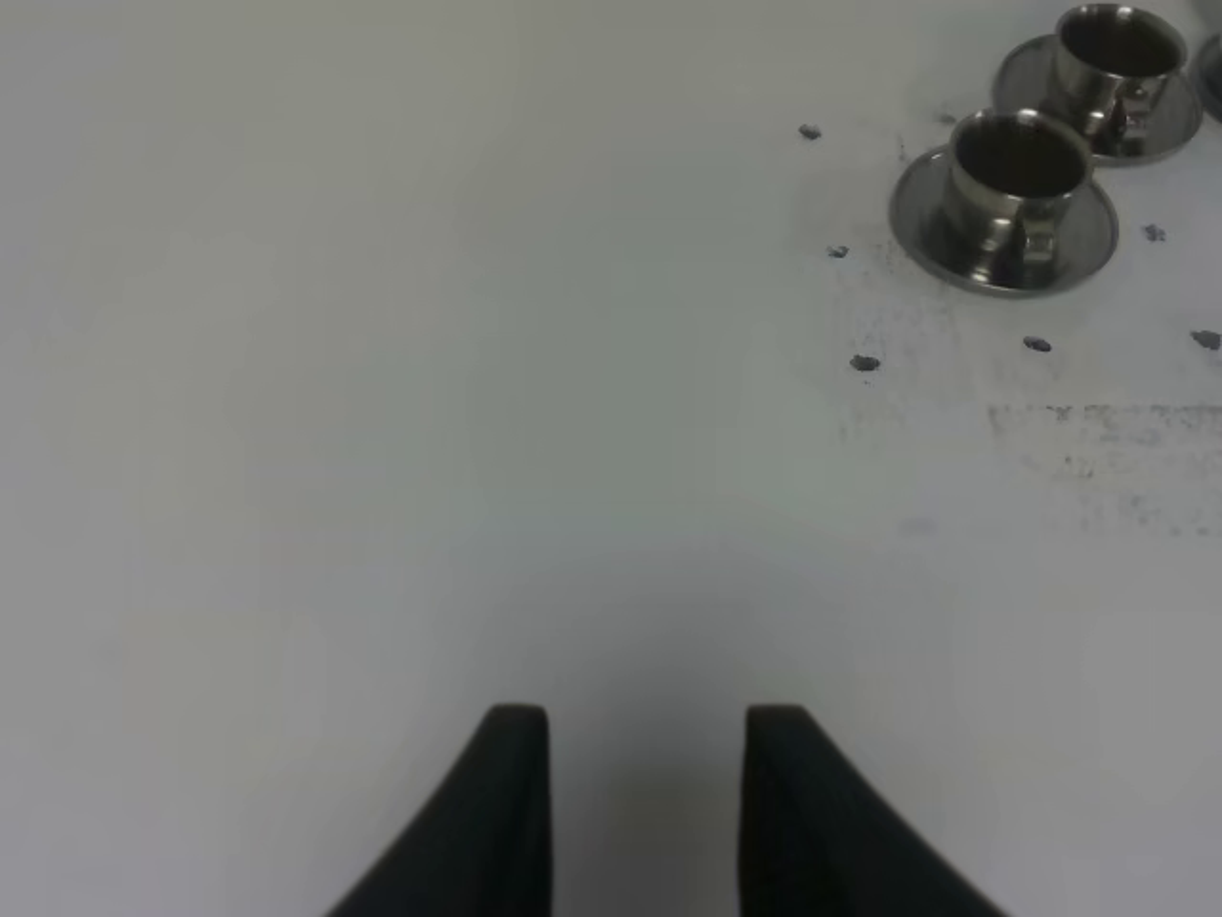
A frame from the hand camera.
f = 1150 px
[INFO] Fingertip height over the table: 237 millimeters
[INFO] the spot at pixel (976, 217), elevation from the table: 23 millimeters
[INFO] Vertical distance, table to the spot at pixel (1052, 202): 37 millimeters
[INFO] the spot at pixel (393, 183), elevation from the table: 0 millimeters
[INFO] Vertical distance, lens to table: 356 millimeters
